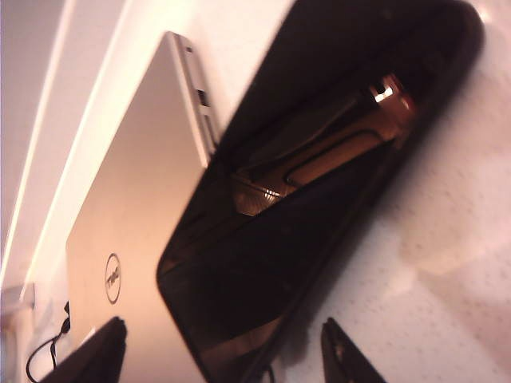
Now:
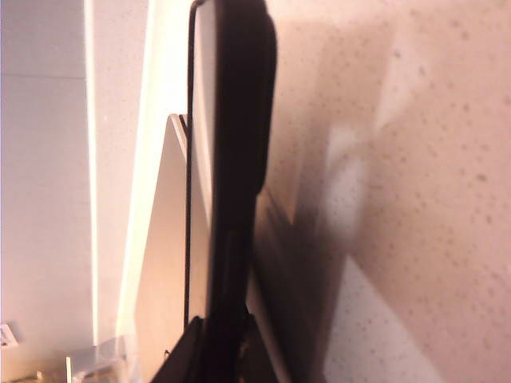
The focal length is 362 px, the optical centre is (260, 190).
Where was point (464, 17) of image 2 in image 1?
out of view
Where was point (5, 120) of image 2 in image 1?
out of view
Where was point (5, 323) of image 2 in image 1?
out of view
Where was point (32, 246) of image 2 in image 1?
out of view
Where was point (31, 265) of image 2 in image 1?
out of view
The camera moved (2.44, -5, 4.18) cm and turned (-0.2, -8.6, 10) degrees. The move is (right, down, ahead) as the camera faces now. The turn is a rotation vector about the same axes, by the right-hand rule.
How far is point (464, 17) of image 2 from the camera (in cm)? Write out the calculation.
Match in image 1: out of view, so can't triangulate
Depth ≈ 6.8 cm
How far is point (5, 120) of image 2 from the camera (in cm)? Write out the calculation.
Match in image 1: out of view, so can't triangulate
Depth ≈ 38.5 cm
